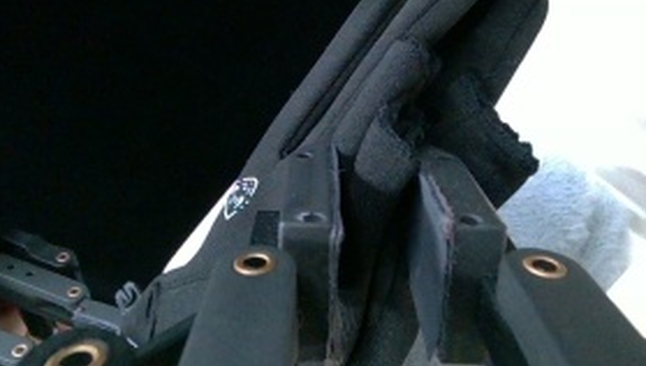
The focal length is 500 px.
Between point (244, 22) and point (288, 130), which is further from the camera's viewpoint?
point (244, 22)

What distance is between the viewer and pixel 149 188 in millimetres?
990

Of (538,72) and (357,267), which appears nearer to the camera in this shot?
(357,267)

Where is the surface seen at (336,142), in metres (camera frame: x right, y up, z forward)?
(0.003, 0.009, 0.105)

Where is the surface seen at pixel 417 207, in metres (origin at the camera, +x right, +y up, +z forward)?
(0.017, -0.004, 0.090)

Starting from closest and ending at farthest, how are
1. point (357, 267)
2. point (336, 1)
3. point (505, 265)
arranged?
1. point (505, 265)
2. point (357, 267)
3. point (336, 1)

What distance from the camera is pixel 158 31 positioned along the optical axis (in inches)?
32.91

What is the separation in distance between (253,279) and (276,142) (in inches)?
3.23

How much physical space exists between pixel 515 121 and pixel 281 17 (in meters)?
0.671

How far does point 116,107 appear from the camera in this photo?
88.0 cm

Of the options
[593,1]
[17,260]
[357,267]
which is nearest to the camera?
[357,267]

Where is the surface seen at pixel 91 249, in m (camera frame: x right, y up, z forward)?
(-0.466, -0.132, 1.014)

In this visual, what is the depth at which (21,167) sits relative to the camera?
0.867 m

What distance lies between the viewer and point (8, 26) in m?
0.740

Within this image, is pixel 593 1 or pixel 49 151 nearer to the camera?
pixel 593 1

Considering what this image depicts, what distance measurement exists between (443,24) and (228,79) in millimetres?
868

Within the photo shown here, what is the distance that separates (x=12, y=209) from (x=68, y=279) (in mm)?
819

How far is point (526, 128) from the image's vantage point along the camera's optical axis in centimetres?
31.5

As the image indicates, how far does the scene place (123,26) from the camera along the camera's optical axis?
812 mm

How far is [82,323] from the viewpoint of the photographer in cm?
21.1

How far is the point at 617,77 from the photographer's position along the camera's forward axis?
290mm

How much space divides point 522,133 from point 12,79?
790mm

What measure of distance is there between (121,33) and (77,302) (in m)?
0.713
